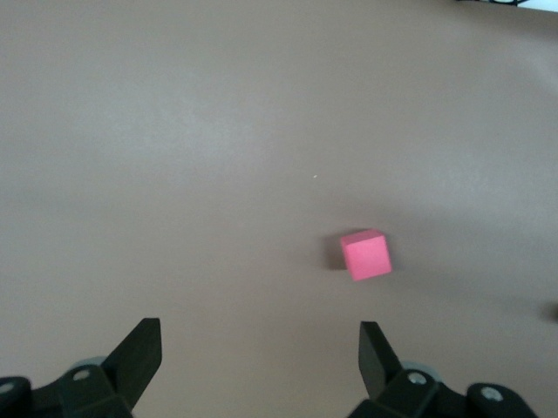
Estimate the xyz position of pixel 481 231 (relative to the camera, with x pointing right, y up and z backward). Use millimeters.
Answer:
(339, -31, -568)

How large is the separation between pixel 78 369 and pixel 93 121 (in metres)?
0.56

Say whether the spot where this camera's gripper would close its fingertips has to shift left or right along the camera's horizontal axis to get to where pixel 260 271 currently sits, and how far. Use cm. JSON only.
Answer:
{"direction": "left", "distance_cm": 2.7}

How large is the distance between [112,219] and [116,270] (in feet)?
0.30

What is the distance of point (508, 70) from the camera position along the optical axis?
1.751ft

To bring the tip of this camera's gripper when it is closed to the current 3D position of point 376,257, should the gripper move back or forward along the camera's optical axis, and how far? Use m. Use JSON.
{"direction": "forward", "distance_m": 0.355}

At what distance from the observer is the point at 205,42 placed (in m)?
0.54

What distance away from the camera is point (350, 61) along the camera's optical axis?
538 mm

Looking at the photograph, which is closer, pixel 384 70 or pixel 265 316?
pixel 384 70

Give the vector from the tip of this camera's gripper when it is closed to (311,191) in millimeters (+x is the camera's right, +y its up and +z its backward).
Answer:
(60, 98, -402)

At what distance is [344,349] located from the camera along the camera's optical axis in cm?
60.0

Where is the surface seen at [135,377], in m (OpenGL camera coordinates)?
(-0.055, -0.062, -0.125)

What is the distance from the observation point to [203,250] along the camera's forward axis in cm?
58.3

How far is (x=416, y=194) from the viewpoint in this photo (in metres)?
0.56

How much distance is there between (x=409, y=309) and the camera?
58.8cm

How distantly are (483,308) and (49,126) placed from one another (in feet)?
2.65

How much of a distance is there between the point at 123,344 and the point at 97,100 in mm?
553

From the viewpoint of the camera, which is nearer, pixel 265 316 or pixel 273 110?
pixel 273 110

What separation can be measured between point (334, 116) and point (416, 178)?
170 millimetres

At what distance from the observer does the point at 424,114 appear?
0.55 metres

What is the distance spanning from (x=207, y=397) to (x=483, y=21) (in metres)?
0.79

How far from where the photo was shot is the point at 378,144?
554 mm

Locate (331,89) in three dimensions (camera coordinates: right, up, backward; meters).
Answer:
(0.081, 0.200, -0.544)

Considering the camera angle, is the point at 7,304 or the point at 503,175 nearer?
the point at 503,175

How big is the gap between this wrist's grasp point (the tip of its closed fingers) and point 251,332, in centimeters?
46.3
